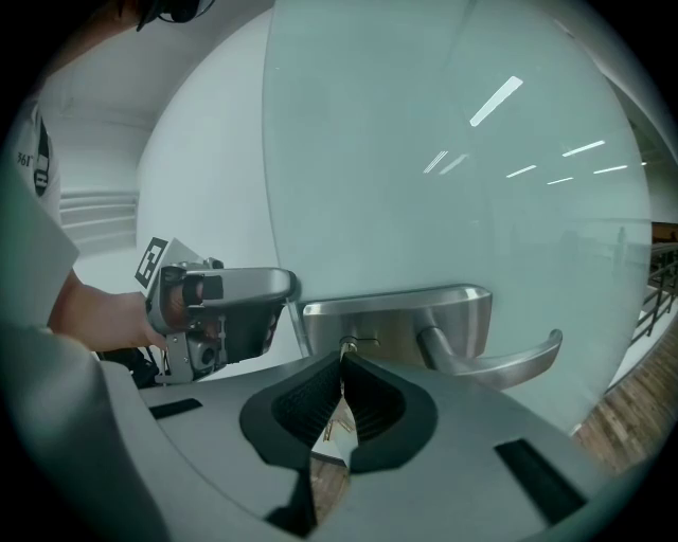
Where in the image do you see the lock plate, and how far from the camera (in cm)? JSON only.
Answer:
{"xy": [424, 319], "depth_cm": 12.7}

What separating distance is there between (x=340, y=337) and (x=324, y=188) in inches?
5.19

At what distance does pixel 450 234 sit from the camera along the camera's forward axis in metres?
0.109

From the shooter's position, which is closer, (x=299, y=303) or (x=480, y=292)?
(x=480, y=292)

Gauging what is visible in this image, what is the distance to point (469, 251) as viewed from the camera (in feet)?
0.355

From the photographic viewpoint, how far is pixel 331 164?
4.67 inches

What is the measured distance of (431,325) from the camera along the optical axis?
126 millimetres

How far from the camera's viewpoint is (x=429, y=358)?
11.2 centimetres

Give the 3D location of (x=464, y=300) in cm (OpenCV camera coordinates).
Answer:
(9.5, 2.2, 10.6)

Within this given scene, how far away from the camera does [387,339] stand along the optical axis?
0.436 feet

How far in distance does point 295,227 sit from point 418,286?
116 mm

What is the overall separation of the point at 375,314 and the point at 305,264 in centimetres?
7.6

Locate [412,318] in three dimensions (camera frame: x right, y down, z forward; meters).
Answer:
(0.061, 0.040, 0.129)

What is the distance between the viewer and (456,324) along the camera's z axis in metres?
0.111

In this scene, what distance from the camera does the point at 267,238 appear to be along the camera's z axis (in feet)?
0.502

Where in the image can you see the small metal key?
[345, 347]

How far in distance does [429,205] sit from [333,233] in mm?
80
